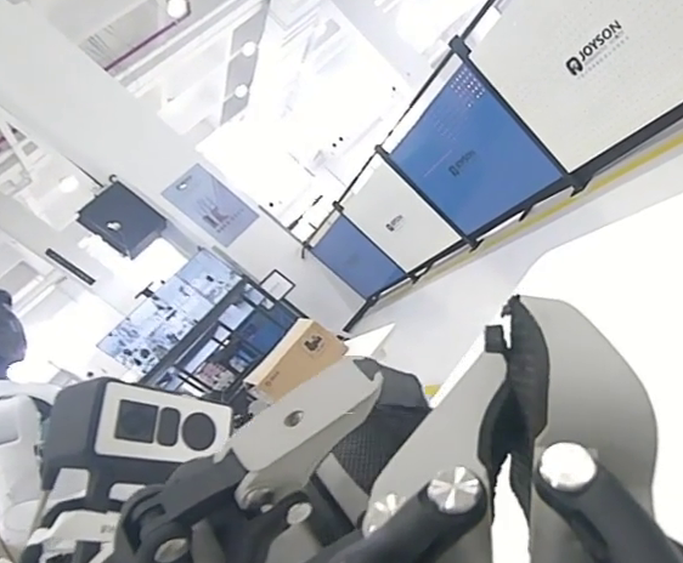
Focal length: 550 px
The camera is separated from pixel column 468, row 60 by 9 ft.
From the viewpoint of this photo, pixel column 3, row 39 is 13 ft away.
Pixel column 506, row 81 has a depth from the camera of 9 ft.
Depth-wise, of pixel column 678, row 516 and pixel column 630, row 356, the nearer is pixel column 678, row 516.
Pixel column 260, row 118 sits 20 ft from the camera.
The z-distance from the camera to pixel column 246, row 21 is 19 ft.
